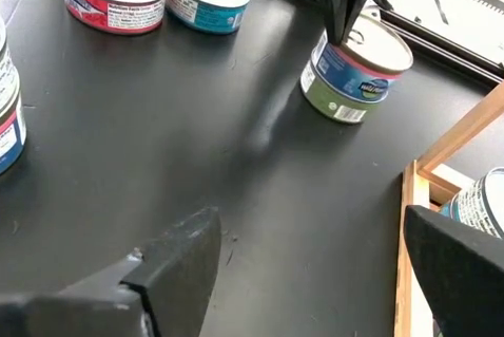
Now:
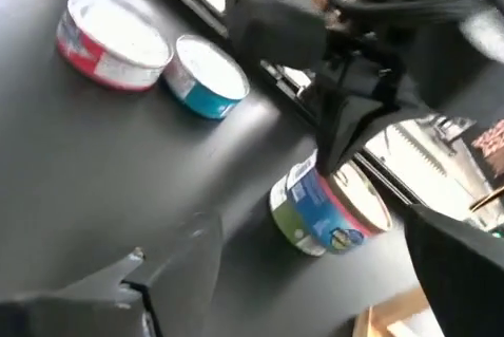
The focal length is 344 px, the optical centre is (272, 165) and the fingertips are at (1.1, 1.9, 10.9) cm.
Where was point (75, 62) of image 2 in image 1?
[90, 22]
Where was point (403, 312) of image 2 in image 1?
[445, 150]
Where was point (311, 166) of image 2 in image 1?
[325, 42]
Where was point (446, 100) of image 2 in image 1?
out of view
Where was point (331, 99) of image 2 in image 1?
out of view
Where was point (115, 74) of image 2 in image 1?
[126, 20]
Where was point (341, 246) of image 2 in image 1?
[372, 94]
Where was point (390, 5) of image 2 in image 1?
out of view
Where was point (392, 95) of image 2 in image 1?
out of view
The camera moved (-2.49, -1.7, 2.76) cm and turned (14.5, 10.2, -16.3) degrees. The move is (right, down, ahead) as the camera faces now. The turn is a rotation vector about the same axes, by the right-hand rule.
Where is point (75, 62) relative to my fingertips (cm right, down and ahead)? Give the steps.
Match in image 1: (90, 22)
Lens distortion: small, but the shift is too small to rely on once the turn is undone
Depth by eye ≈ 26.7 cm
Right of the camera = (x - centre x) × depth / focal length = (75 - 272) × 26.7 / 344 = -15.3 cm
Down from the camera = (y - centre y) × depth / focal length = (62 - 165) × 26.7 / 344 = -8.0 cm
Offset = (right, down, depth) - fingertips = (-15.3, -8.0, 26.7) - (1.1, 1.9, 10.9) = (-16.4, -9.9, 15.8) cm
If I closed now, would that point be between the fingertips? no
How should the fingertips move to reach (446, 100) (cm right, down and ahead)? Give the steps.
Match in image 1: out of view, so can't triangulate
Depth by eye ≈ 15.8 cm
Right of the camera = (x - centre x) × depth / focal length = (446 - 272) × 15.8 / 344 = 8.0 cm
Down from the camera = (y - centre y) × depth / focal length = (100 - 165) × 15.8 / 344 = -3.0 cm
Offset = (right, down, depth) - fingertips = (8.0, -3.0, 15.8) - (1.1, 1.9, 10.9) = (6.9, -4.9, 4.9) cm
If I closed now, would that point be between the fingertips? no
